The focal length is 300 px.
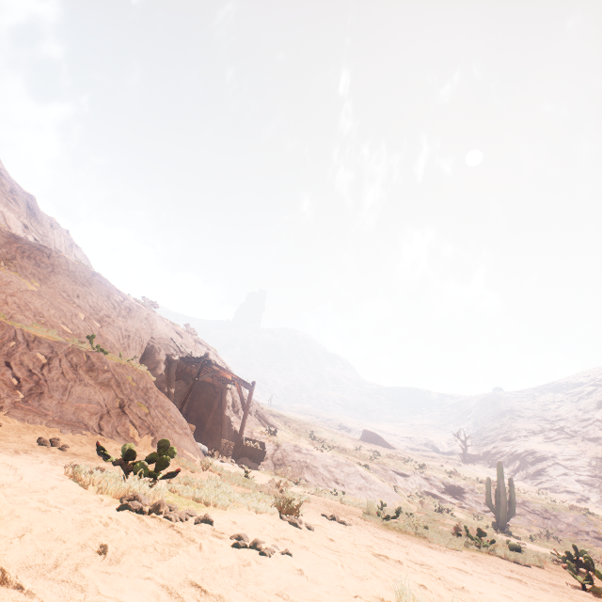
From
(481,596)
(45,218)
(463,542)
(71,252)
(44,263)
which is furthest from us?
(71,252)

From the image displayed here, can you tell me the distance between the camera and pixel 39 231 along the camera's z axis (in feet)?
118

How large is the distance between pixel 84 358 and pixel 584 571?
15888 mm

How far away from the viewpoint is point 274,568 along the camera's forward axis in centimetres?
222

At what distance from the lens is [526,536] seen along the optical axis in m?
20.2

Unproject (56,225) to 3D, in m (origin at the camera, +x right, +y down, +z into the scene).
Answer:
(-33.02, -10.24, 40.72)

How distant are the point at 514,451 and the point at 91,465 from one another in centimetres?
6834

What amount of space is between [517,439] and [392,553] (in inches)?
2846

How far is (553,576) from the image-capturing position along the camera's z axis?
21.7ft

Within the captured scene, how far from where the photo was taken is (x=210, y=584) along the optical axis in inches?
65.9

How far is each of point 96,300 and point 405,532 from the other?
17.4 meters

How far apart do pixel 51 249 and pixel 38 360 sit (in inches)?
448

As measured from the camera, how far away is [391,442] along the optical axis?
226 feet

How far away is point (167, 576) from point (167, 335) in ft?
66.2

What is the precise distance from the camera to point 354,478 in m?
18.0

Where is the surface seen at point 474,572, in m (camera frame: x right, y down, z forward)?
(2.54, 3.97, 4.40)

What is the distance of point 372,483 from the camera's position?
18.5 meters

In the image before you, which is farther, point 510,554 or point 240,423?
point 240,423

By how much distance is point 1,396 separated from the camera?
22.1 ft

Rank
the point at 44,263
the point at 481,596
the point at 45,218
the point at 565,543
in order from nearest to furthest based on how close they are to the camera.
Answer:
the point at 481,596 < the point at 44,263 < the point at 565,543 < the point at 45,218

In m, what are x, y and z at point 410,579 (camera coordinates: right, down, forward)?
(1.06, 2.71, 2.92)

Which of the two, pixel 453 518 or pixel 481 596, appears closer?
pixel 481 596
